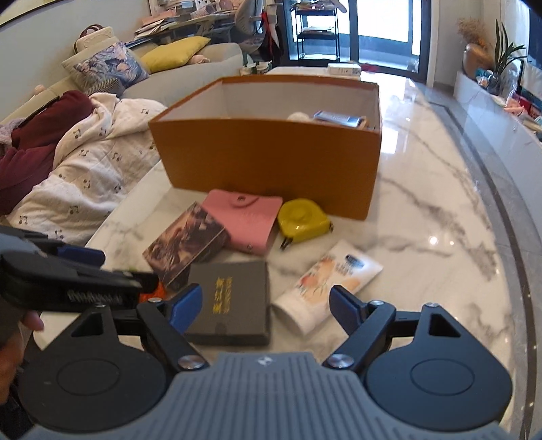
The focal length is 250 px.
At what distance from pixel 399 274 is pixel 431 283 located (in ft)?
0.129

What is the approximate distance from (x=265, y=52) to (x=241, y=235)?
6.528ft

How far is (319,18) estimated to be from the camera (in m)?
1.974

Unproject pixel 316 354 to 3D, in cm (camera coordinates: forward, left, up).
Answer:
(19.6, -4.3, -10.7)

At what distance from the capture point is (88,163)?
62.1 cm

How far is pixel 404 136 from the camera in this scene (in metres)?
0.426

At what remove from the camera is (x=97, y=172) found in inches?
25.22

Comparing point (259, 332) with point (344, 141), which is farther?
point (344, 141)

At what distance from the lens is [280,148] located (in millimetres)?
258

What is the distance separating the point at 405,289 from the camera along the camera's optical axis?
0.223m

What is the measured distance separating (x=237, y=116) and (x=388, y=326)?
48.7 cm

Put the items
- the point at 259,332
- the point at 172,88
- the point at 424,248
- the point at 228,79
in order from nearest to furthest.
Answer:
1. the point at 259,332
2. the point at 424,248
3. the point at 228,79
4. the point at 172,88

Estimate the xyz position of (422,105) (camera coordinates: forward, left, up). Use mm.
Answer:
(549, -435, 343)

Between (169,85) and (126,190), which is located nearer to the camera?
(126,190)

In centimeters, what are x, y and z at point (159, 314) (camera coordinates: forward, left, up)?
(8.0, 3.7, -3.0)

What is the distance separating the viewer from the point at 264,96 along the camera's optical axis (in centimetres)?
42.4

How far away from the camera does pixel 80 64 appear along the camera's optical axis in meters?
0.859

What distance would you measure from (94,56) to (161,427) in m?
1.575

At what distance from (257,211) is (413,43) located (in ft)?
10.032

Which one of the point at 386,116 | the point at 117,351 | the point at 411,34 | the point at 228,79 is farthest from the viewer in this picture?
the point at 411,34

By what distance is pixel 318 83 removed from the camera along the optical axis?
37.3 cm

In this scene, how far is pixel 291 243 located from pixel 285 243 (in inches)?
0.43

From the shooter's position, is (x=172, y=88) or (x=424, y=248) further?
(x=172, y=88)
